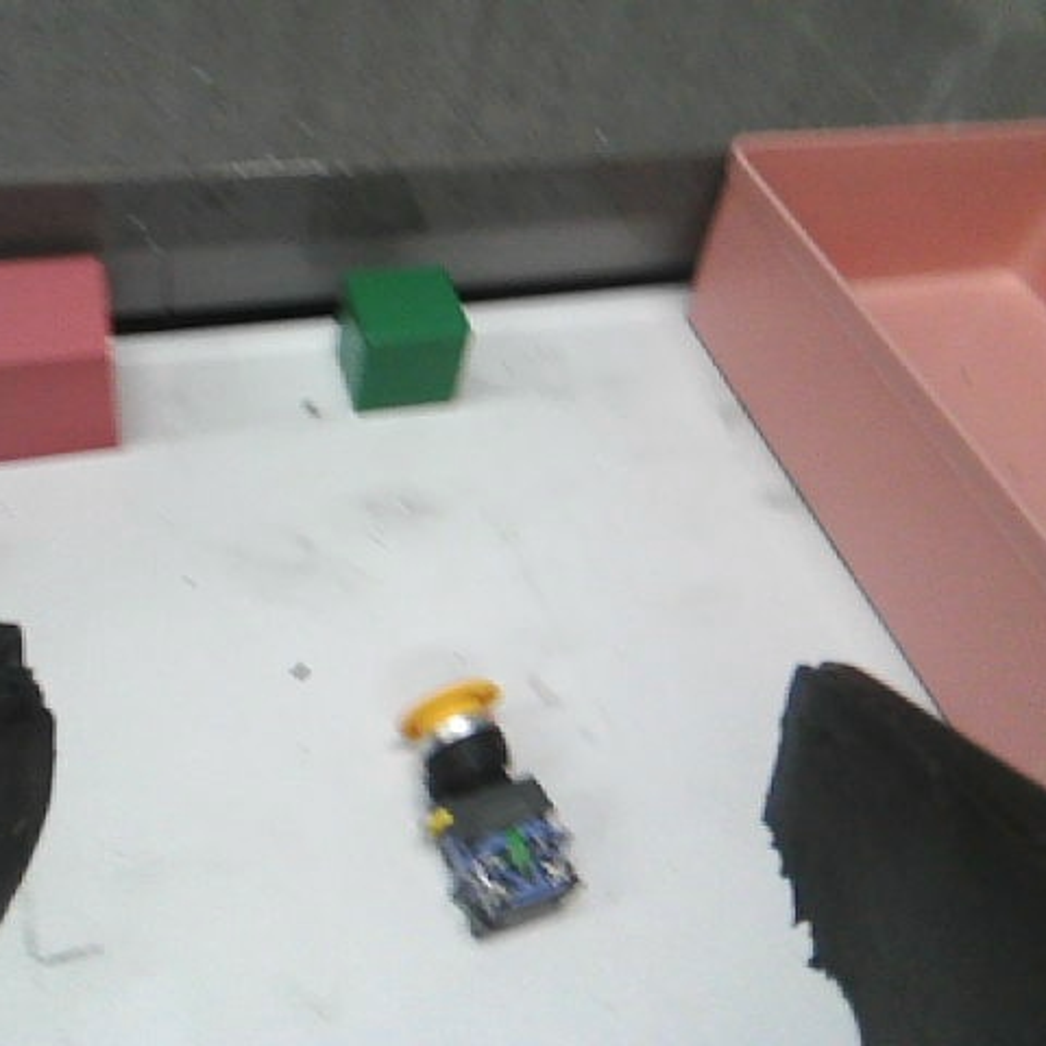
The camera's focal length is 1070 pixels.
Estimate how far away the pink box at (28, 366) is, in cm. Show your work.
Actual size ≈ 8.0 cm
Opposite edges: (20, 261), (35, 456)
Size in the image = √((35 - 20)² + (456 - 261)²) = 196 px
Depth = focal length · actual size / size in the image = 1070 · 8.0 / 196 = 43.7 cm
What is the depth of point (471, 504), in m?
0.466
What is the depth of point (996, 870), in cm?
7.6
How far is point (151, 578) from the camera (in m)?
0.420
